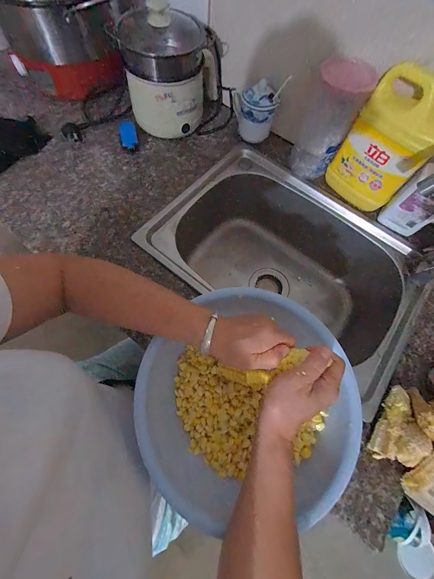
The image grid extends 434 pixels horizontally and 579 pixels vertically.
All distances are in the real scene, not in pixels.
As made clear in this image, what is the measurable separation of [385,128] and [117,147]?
0.551m

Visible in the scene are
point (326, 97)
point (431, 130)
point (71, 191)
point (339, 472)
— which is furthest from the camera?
point (71, 191)

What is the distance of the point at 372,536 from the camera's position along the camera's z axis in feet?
1.077

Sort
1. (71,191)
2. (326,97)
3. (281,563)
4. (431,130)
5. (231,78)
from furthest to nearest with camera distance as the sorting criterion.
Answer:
(231,78)
(71,191)
(326,97)
(431,130)
(281,563)

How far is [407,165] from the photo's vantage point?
1.393 feet

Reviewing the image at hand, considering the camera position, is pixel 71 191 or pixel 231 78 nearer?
pixel 71 191

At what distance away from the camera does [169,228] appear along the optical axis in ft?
1.643

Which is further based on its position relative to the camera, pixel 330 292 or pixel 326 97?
pixel 330 292

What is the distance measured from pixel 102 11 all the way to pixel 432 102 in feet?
2.114

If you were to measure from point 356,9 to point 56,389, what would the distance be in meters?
0.724

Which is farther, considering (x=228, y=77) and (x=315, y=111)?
(x=228, y=77)

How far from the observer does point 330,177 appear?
54.6 centimetres

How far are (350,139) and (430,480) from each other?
57.0 centimetres

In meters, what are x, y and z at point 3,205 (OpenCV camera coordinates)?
(-0.438, -0.172, 0.491)

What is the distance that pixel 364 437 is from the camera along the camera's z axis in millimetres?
371

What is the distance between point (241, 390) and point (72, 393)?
22.2 centimetres

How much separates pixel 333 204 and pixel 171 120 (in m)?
0.425

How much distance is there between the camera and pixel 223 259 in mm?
686

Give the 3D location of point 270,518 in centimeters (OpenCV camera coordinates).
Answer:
(4.9, 21.3, 22.3)

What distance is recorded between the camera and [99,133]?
0.573m

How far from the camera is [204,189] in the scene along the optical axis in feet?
1.773

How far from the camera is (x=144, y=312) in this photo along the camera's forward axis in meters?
0.304

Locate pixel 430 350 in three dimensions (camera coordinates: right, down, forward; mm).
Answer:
(385, 110, 432)
